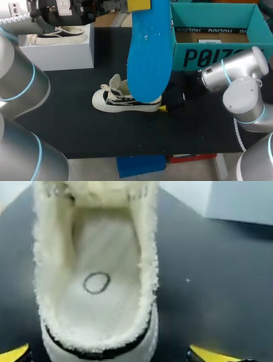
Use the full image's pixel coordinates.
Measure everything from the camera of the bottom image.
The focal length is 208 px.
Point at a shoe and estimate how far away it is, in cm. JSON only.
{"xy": [96, 271], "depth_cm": 19.3}
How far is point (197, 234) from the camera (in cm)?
28.7
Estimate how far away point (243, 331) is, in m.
0.15
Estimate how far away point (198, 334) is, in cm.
14.7
